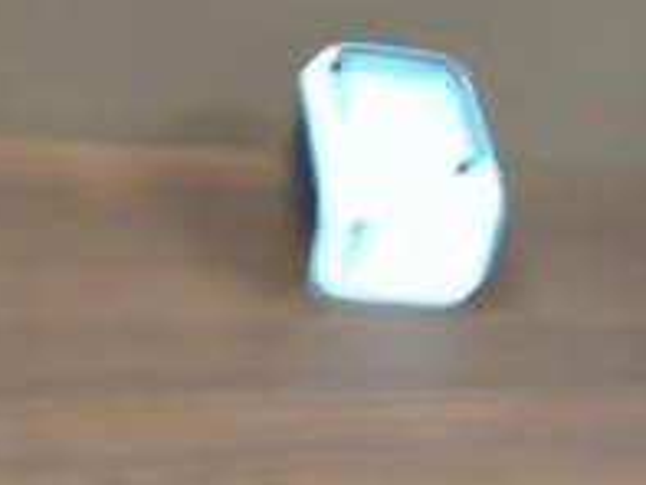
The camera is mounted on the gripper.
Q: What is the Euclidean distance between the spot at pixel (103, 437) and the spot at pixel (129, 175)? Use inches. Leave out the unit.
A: 8.7
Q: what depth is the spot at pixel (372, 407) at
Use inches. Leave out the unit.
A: 18.6
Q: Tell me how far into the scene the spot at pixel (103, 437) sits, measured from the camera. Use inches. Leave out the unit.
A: 16.5
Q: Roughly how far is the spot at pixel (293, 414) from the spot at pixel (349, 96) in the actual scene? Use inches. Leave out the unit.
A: 7.2
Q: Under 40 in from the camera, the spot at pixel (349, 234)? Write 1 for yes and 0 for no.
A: 1
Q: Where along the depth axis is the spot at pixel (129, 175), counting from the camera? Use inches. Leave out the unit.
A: 23.9
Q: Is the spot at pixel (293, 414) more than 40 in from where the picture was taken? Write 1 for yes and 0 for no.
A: 0
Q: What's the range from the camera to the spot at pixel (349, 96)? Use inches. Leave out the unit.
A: 22.0
